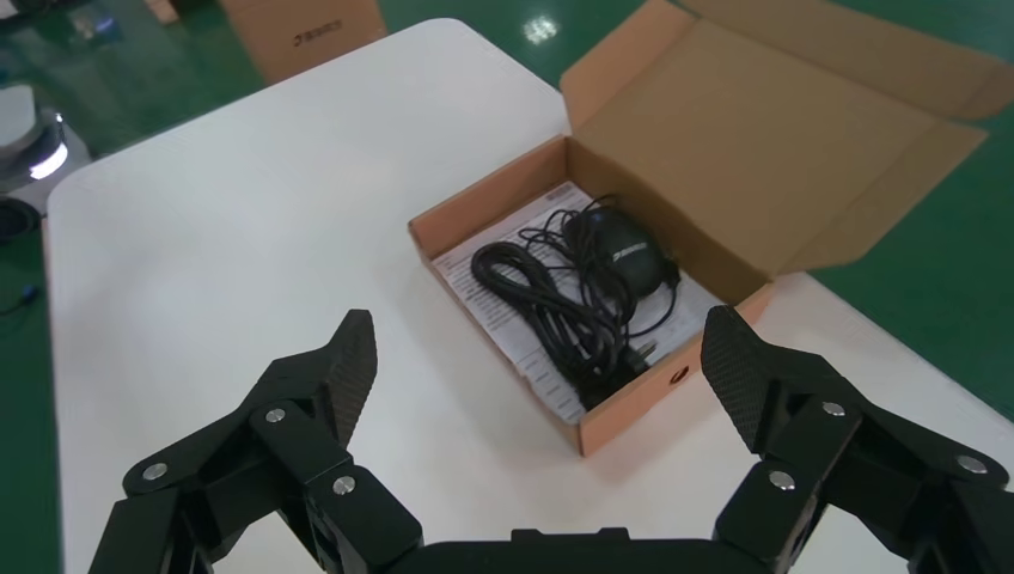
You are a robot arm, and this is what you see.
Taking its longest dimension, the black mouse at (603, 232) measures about 4 inches.
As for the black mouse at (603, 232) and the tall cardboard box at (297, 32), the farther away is the tall cardboard box.
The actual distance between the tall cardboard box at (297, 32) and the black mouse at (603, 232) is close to 35 inches.
